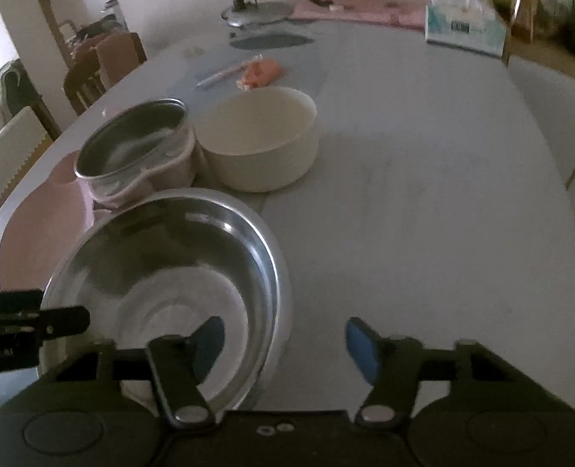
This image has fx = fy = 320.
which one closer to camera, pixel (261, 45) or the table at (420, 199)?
the table at (420, 199)
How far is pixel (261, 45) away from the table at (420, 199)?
47.4 cm
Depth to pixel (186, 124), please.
25.3 cm
